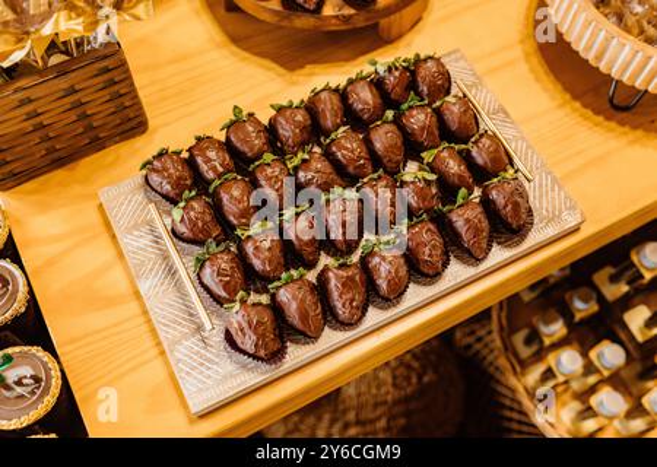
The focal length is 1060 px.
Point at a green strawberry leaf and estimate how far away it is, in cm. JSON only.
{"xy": [288, 278], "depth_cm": 80.5}
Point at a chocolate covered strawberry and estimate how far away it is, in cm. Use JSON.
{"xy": [300, 302], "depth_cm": 79.5}
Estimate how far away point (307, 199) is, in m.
0.847
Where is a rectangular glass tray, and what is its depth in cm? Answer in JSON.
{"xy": [240, 371], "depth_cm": 79.2}
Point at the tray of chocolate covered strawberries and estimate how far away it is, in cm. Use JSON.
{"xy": [327, 218], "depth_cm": 83.1}
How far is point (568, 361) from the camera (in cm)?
102.3
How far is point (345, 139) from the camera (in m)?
0.862
